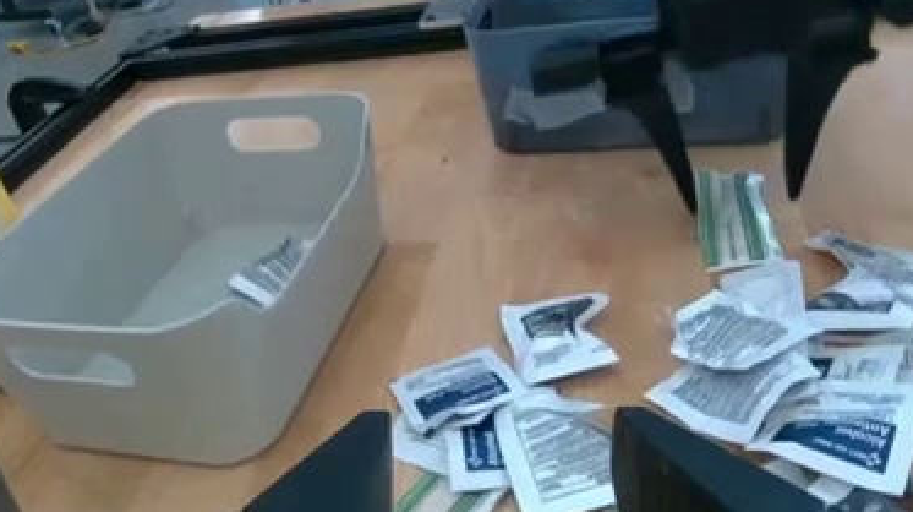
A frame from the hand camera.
What lateral offset separates the strip at column 737, row 224 from the gripper's fingertips, in cm? Format: JSON Count right as positive. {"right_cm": 14.6}
How far to go forward till I'm level with the strip at column 737, row 224, in cm? Format: JSON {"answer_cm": 28.6}
